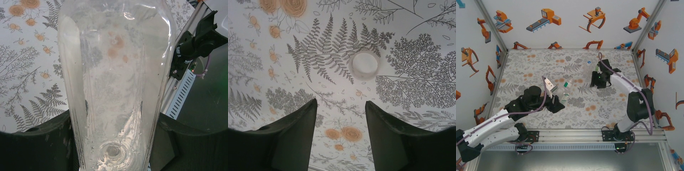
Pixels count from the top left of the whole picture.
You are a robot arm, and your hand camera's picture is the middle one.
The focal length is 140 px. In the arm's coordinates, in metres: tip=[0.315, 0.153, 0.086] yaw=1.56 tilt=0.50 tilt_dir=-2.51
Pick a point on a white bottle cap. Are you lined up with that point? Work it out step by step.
White bottle cap: pixel (363, 64)
Going straight down, the gripper lands at: (356, 77)
Offset right in the image ≈ 0.009 m
Offset up in the image ≈ 0.020 m
Image right, in the arm's axes = (cos(yaw), sin(yaw)) = (cos(1.56), sin(1.56)) = (0.011, 1.000)
Image up, in the arm's axes = (-sin(yaw), cos(yaw)) = (-1.000, 0.011)
Move = offset right · image right + offset up · image up = 0.009 · (0.011, 1.000) + 0.020 · (-1.000, 0.011) = (-0.020, 0.009) m
Goal = tip + move = (0.315, 0.153) + (-0.020, 0.009) = (0.295, 0.162) m
Distance to move = √((-0.020)² + 0.009²) = 0.022 m
Lined up (within 0.02 m)? 0.022 ≥ 0.02, so no
